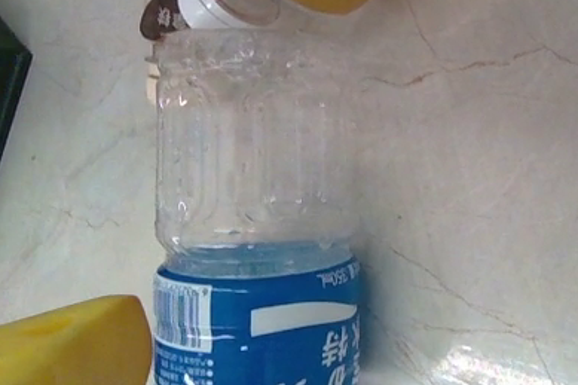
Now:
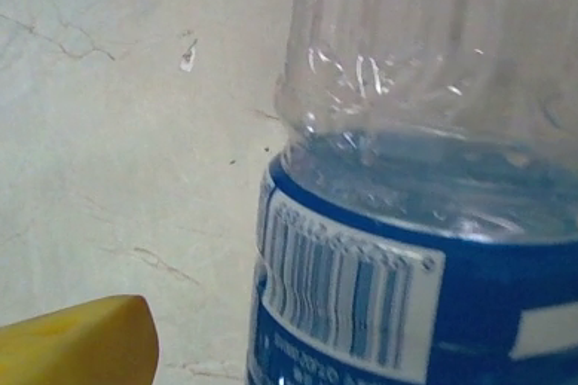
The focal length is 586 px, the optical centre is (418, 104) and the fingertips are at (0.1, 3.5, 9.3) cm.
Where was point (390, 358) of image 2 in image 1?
[196, 342]
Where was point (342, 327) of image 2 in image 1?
[176, 331]
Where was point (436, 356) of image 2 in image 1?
[214, 337]
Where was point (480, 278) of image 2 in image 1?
[229, 295]
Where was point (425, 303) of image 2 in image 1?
[205, 311]
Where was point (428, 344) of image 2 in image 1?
[210, 331]
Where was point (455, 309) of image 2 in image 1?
[219, 312]
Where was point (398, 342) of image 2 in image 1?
[198, 333]
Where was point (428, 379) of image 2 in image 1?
[213, 350]
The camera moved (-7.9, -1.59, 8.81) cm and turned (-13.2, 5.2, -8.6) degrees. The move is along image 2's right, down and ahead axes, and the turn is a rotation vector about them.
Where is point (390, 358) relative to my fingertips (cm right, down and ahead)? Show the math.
Match in image 1: (196, 342)
Lens distortion: small
With the camera's turn undone = (196, 342) rotated by (13.2, -5.2, 8.6) degrees = (125, 164)
Parallax in x = 125 − 390 = -265 px
Pixels from centre = 125 − 418 = -293 px
Depth = (focal length × move right − pixels from centre × move ahead) ÷ parallax = (586 × (-7.9) − (-293) × 8.81) ÷ (-265) = (-4629.4 − (-2581.33)) ÷ (-265) = -2048.07 ÷ (-265) = 7.7 cm
Right of the camera = (x − centre x) × depth ÷ focal length = (390 − 418) × 7.7 ÷ 586 = -0.4 cm
Down from the camera = (y − centre y) × depth ÷ focal length = (358 − 104) × 7.7 ÷ 586 = 3.3 cm
Offset = (right, down, depth) − fingertips = (-0.4, 3.3, 7.7) − (0.1, 3.5, 9.3) = (-0.5, -0.2, -1.6) cm
Would closing now pinch that exact spot? yes
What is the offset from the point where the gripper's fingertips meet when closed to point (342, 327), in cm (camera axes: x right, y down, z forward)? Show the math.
Match in image 1: (176, 331)
Lens distortion: small
With the camera's turn undone = (176, 331) rotated by (13.2, -5.2, 8.6) degrees = (105, 152)
Parallax in x = 105 − 342 = -237 px
Pixels from centre = 105 − 418 = -313 px
Depth = (focal length × move right − pixels from centre × move ahead) ÷ parallax = (586 × (-7.9) − (-313) × 8.81) ÷ (-237) = (-4629.4 − (-2757.53)) ÷ (-237) = -1871.87 ÷ (-237) = 7.9 cm
Right of the camera = (x − centre x) × depth ÷ focal length = (342 − 418) × 7.9 ÷ 586 = -1.0 cm
Down from the camera = (y − centre y) × depth ÷ focal length = (327 − 104) × 7.9 ÷ 586 = 3.0 cm
Offset = (right, down, depth) − fingertips = (-1.0, 3.0, 7.9) − (0.1, 3.5, 9.3) = (-1.1, -0.5, -1.4) cm
Would closing now pinch that exact spot? maybe
